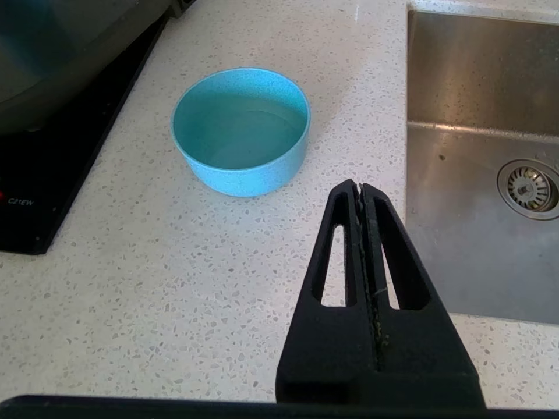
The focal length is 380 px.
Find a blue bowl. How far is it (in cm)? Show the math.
Position in the image: (240, 131)
Endpoints: (171, 132), (308, 132)
Apparent size = 308 - 171 = 137 px
Physical size ≈ 11.1 cm
Distance from the camera = focal length * physical size / apparent size = 380 * 11.1 / 137 = 30.8 cm
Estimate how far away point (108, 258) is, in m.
0.291
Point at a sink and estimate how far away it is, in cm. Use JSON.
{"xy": [542, 174], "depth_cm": 49.8}
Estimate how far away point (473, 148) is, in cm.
51.7
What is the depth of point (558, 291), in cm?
41.9
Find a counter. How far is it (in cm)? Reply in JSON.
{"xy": [153, 291], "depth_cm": 27.8}
